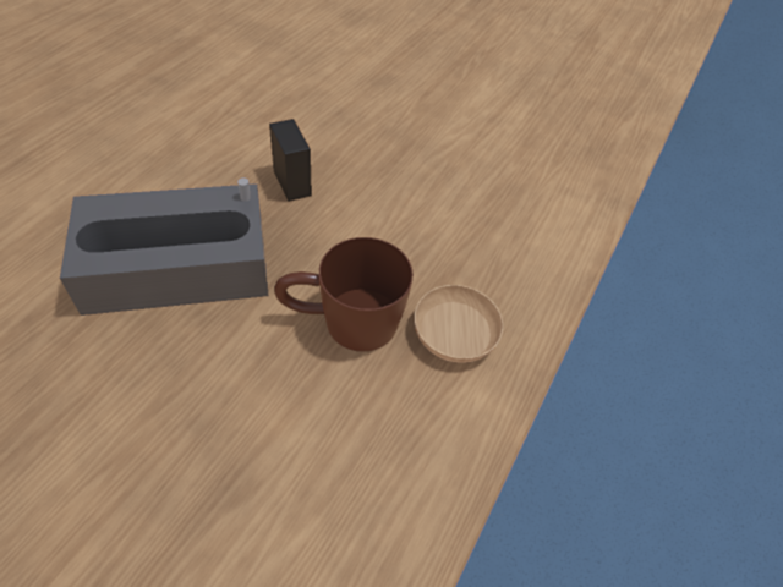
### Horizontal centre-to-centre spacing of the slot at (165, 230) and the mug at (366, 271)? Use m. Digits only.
0.167

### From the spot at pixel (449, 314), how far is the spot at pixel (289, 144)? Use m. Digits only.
0.209

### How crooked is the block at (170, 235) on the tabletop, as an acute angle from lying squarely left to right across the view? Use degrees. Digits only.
11

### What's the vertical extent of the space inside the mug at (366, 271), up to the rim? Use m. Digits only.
0.059

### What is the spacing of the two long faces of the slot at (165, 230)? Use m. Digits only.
0.035

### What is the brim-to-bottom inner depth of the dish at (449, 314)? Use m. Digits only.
0.015

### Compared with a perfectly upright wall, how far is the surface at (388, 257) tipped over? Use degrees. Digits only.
3

